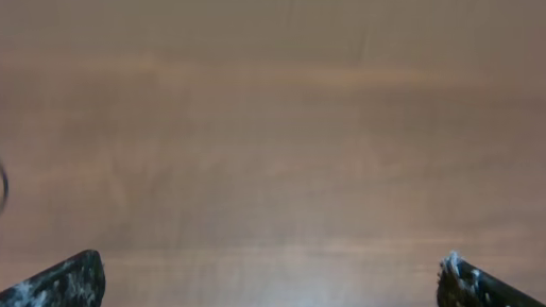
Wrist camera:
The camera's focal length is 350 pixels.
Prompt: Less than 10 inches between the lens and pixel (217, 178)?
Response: No

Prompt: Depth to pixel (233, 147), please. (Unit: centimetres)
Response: Roughly 45.7 centimetres.

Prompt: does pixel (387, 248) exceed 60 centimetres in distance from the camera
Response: No

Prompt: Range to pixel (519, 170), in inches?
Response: I'd estimate 19.5 inches.

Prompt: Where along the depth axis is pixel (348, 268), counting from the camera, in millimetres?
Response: Approximately 359 millimetres.

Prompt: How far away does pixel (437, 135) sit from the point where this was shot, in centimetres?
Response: Maybe 52.7 centimetres.

